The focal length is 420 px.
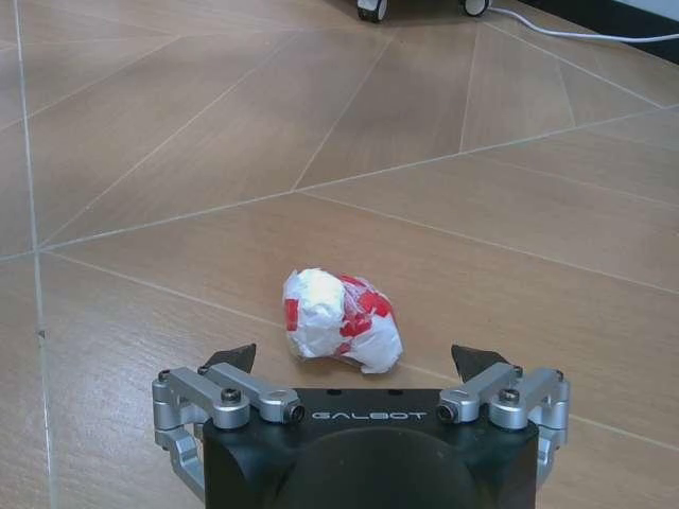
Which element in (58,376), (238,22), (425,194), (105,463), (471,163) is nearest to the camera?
(105,463)

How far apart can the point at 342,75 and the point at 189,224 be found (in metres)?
0.349

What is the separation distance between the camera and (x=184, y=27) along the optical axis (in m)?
0.638

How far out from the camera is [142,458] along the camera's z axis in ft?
0.673

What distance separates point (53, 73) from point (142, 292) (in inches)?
14.84

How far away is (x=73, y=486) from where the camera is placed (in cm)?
19.4

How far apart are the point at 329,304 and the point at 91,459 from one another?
0.140 meters

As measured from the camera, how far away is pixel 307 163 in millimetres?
404

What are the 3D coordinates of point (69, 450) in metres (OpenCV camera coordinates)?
(-0.131, 0.096, 0.205)

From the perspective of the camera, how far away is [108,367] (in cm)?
23.7

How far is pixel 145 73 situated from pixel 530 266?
1.599 ft

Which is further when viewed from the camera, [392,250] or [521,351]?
[392,250]

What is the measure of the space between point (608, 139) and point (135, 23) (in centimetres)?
68.5

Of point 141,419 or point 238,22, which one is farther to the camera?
point 238,22

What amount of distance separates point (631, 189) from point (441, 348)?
322 millimetres

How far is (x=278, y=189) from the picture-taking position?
14.61 inches

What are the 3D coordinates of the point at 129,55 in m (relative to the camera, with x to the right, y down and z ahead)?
(-0.267, -0.266, 0.541)

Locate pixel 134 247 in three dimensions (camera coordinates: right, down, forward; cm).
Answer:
(-14.7, -0.8, 30.4)

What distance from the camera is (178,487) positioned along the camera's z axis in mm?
199

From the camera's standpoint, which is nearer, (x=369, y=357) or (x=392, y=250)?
(x=369, y=357)

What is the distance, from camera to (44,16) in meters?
0.610

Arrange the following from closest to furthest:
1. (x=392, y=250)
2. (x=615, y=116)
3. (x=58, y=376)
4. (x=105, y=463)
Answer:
(x=105, y=463), (x=58, y=376), (x=392, y=250), (x=615, y=116)

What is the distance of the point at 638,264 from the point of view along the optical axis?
0.346m
